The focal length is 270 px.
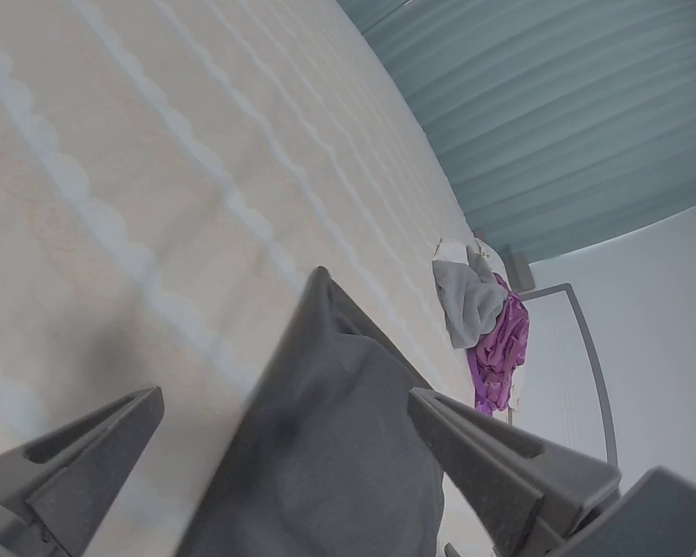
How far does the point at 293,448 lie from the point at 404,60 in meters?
1.63

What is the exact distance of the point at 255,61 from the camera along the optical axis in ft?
0.69

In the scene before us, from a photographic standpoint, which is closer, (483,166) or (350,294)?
(350,294)

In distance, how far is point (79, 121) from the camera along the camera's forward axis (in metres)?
0.08

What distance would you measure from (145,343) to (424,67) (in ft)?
5.33

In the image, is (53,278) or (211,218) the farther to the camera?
(211,218)

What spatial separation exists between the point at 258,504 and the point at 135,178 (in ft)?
0.58

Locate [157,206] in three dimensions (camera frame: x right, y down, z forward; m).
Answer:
(-0.093, -0.036, 0.110)

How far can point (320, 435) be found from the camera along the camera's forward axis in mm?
149

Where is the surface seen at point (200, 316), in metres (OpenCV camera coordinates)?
(-0.071, 0.020, 0.118)

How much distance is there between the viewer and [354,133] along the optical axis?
359mm

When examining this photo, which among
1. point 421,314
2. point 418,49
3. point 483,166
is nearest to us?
point 421,314

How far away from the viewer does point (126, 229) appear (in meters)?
0.09

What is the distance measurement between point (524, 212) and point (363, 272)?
170.6 centimetres

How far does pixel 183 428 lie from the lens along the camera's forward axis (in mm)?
97

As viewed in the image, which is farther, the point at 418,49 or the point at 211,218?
the point at 418,49

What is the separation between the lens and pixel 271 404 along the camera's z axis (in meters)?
0.13

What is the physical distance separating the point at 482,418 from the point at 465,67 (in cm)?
161.5

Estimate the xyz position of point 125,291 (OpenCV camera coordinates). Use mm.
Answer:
(-93, 7, 89)

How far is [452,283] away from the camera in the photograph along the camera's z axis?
18.95 inches

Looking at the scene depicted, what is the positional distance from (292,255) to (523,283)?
1750 mm

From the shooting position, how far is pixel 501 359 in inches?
20.61

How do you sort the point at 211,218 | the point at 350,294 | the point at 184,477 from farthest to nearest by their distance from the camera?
the point at 350,294 → the point at 211,218 → the point at 184,477
